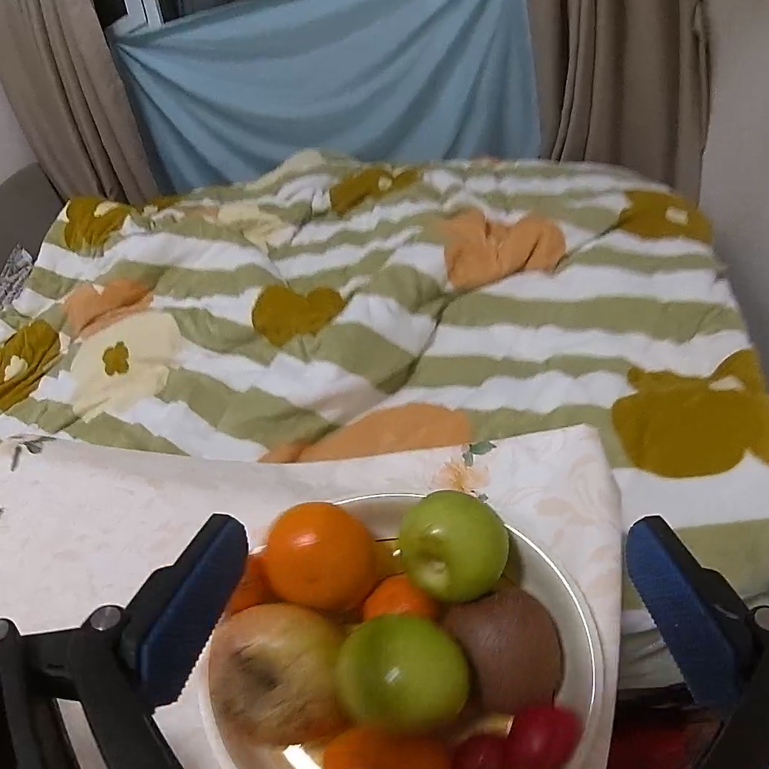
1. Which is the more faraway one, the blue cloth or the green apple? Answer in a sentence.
Of the blue cloth and the green apple, the more remote from the camera is the blue cloth.
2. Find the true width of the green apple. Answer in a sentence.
Measured across, the green apple comes to 5.2 centimeters.
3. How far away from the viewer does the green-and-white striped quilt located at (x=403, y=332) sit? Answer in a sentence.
From the lens, the green-and-white striped quilt is about 61.5 centimeters away.
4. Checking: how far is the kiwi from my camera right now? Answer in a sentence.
The camera's distance to the kiwi comes out to 17.2 centimeters.
